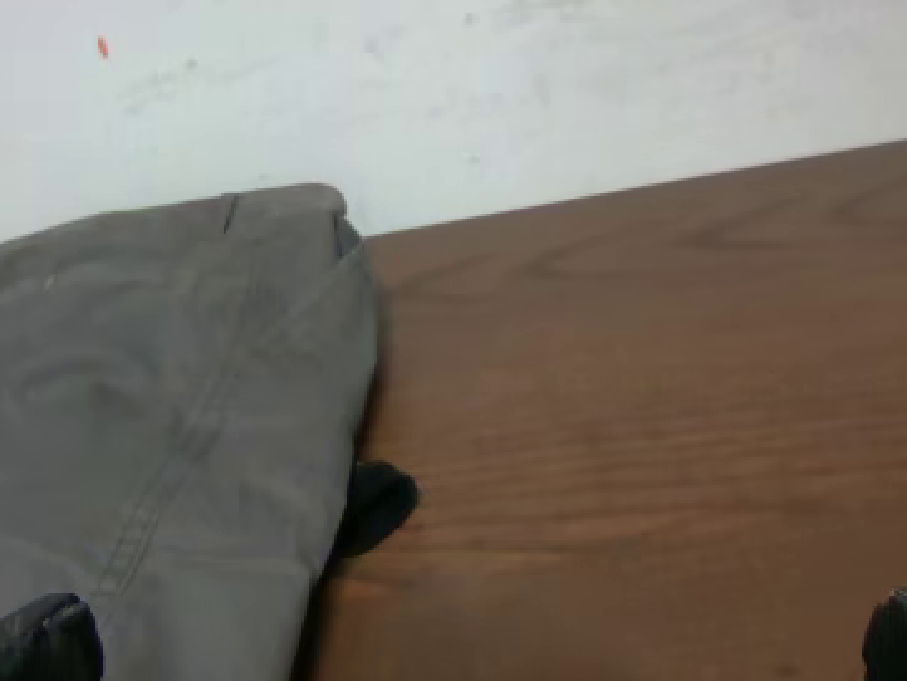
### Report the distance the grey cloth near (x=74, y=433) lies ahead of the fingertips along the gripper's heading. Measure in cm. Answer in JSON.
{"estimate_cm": 22.4}

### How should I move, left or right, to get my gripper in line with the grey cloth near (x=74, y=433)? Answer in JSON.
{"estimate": "left"}

